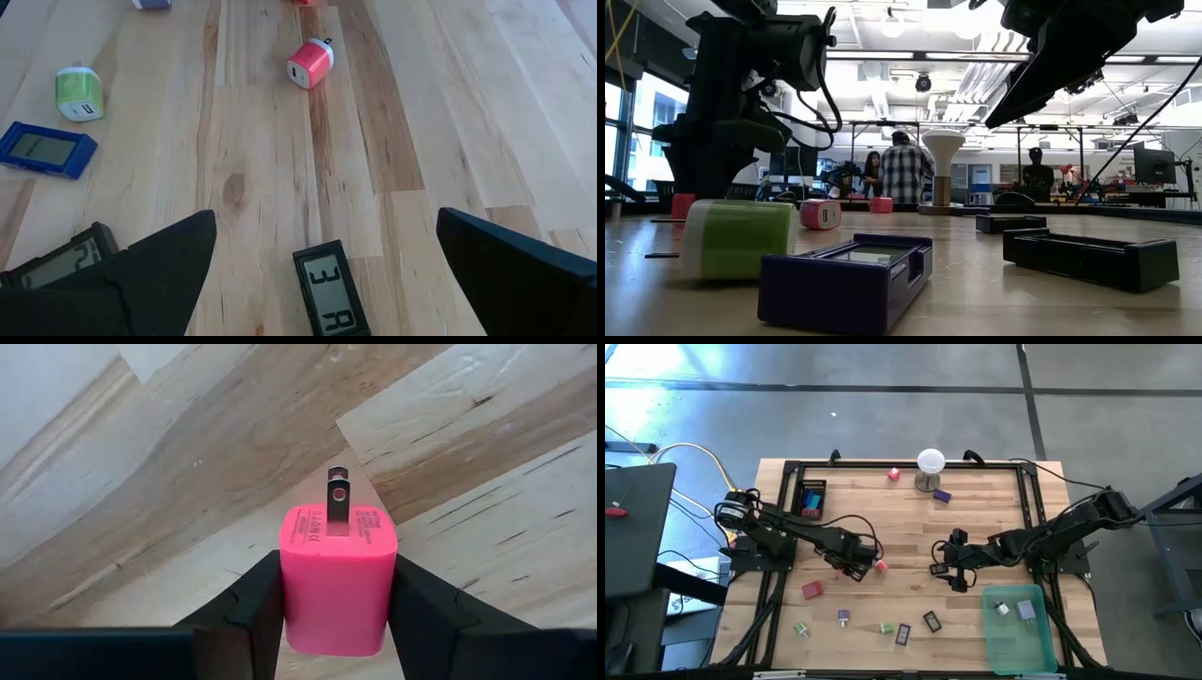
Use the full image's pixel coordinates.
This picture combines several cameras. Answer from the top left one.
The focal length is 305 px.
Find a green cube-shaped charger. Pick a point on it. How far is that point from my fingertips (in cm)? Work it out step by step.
Where the fingertips would meet: at (334, 218), depth ≈ 10.9 cm
Green cube-shaped charger: at (78, 93), depth ≈ 24.3 cm
Forward = object depth − fingertip depth = 24.3 − 10.9 = 13.4 cm
Right of the fingertips ≈ -19.4 cm
Down from the fingertips ≈ -7.8 cm
Straight-line distance = √(forward² + right² + down²) = √(13.4² + (-19.4)² + (-7.8)²) = 24.8 cm
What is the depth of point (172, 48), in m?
0.308
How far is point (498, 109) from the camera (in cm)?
28.6
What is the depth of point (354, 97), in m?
0.287
